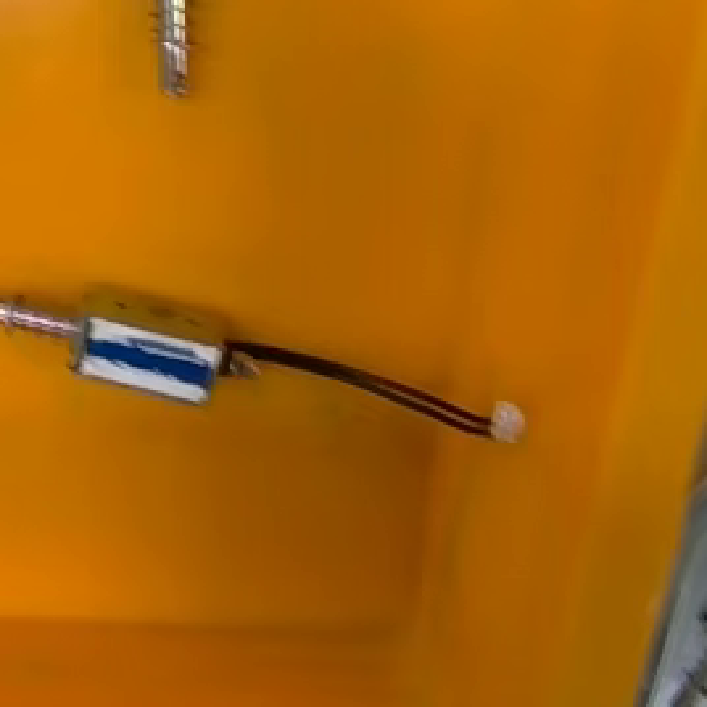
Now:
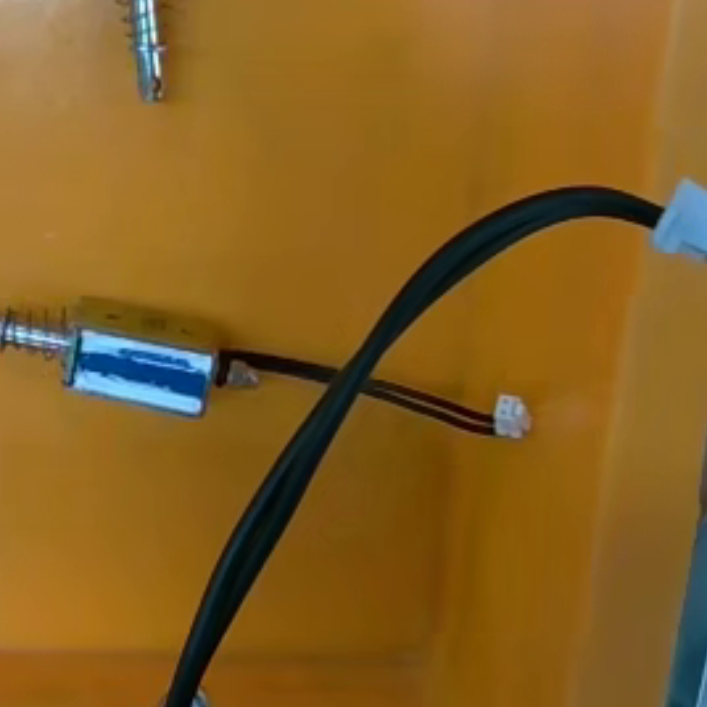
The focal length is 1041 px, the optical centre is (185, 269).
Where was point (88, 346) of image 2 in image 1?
[96, 333]
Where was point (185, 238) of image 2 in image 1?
[195, 229]
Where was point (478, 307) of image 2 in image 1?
[473, 308]
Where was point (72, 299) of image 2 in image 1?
[79, 284]
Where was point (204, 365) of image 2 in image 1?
[209, 356]
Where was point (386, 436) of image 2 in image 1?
[376, 427]
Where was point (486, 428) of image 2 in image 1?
[482, 431]
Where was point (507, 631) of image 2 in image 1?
[489, 619]
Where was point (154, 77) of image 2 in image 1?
[176, 73]
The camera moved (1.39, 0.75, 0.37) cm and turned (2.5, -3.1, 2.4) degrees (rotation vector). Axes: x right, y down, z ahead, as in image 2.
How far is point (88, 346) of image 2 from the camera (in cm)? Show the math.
Same point in image 1: (96, 333)
Lens distortion: small
Without the rotation = (96, 333) rotated by (-2.5, 3.1, -2.4) degrees = (156, 381)
Shift in x = 156 - 88 = 68 px
Pixels from centre = 156 - 185 = -29 px
Depth = (focal length · move right - pixels from centre · move ahead) / shift = (1041 · 1.39 - (-29) · 0.37) / 68 = (1446.99 - (-10.73)) / 68 = 1457.72 / 68 = 21.4 cm
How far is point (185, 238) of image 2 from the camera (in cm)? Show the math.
Same point in image 1: (195, 229)
Lens distortion: small
Without the rotation = (195, 229) rotated by (-2.5, 3.1, -2.4) degrees = (251, 273)
Shift in x = 251 - 185 = 66 px
Pixels from centre = 251 - 185 = 66 px
Depth = (focal length · move right - pixels from centre · move ahead) / shift = (1041 · 1.39 - 66 · 0.37) / 66 = (1446.99 - 24.42) / 66 = 1422.57 / 66 = 21.6 cm
